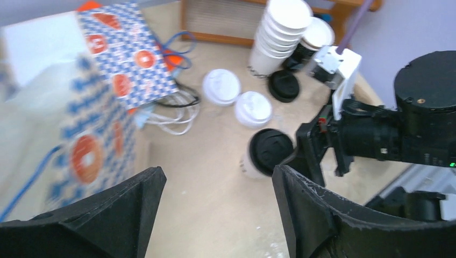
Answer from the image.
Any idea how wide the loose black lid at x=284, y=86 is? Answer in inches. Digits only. 3.1
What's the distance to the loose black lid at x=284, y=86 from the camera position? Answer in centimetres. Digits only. 58.2
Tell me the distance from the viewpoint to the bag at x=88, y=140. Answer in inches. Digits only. 8.5
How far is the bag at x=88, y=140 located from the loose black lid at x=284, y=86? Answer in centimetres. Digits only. 47.0
